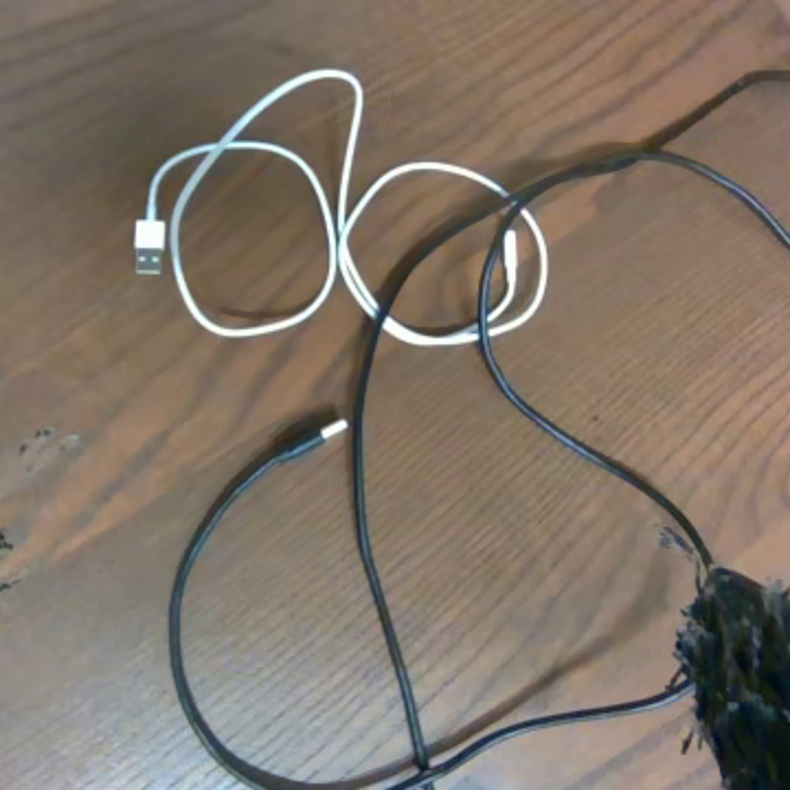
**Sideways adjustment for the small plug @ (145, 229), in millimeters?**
85 millimeters to the left.

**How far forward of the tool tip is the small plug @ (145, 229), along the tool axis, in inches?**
10.7 inches.

